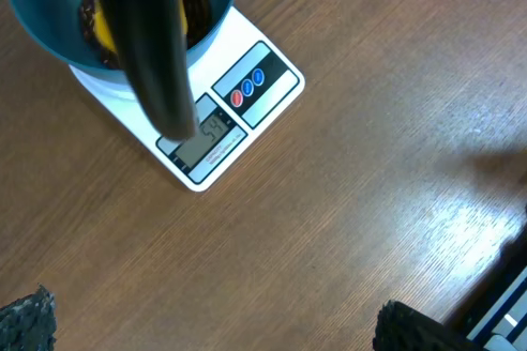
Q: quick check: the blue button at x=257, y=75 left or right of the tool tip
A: Confirmed: right.
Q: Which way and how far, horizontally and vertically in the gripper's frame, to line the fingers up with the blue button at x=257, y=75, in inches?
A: It's 1.3 in right and 1.1 in up in the gripper's frame.
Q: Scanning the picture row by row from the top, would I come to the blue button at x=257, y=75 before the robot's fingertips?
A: Yes.
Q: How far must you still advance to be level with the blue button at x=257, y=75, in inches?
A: Estimated 10.7 in.
